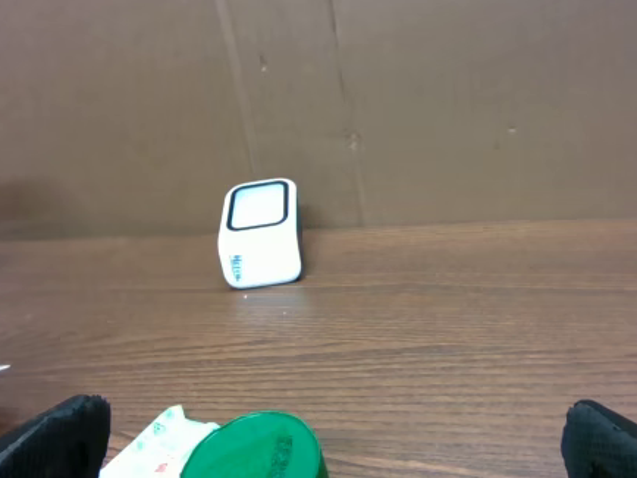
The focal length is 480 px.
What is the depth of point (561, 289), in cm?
44.6
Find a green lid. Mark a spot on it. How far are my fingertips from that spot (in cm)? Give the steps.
Where the fingertips would meet: at (336, 421), depth ≈ 9.5 cm
Green lid: at (256, 467), depth ≈ 21.4 cm
Ahead = object depth − fingertip depth = 21.4 − 9.5 = 11.9 cm
Right of the fingertips ≈ -3.7 cm
Down from the fingertips ≈ 6.4 cm
Distance = √(ahead² + right² + down²) = √(11.9² + (-3.7)² + 6.4²) = 14.0 cm
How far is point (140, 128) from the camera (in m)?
0.69
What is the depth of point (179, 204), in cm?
73.3
